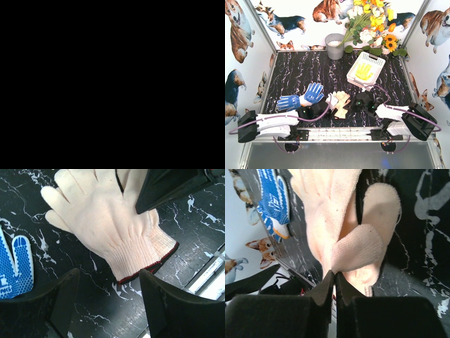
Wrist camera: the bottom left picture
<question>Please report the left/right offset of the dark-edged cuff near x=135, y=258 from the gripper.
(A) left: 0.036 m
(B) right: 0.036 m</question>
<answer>B</answer>
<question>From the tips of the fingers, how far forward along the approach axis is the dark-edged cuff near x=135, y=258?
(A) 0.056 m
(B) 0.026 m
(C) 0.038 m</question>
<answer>C</answer>
